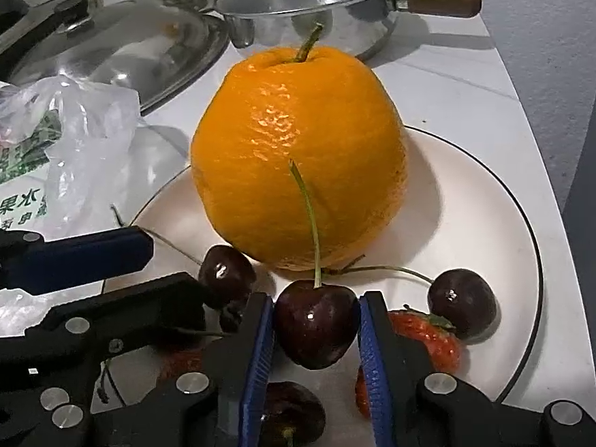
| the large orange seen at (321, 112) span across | 8.4 centimeters |
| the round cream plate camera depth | 19.3 centimeters |
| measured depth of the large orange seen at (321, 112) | 14.1 centimeters |
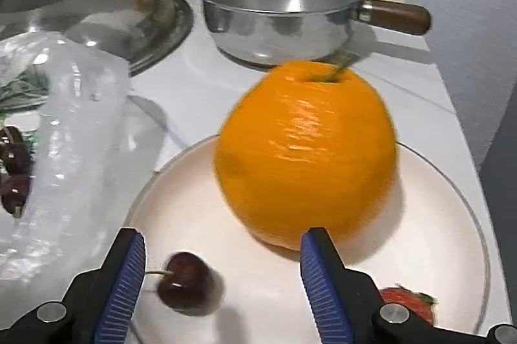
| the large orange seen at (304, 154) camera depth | 15.9 centimeters |
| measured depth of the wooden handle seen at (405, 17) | 33.2 centimeters |
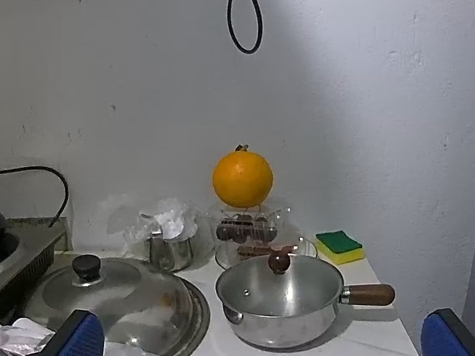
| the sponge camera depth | 70.3 centimeters |
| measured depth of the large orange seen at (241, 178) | 57.6 centimeters |
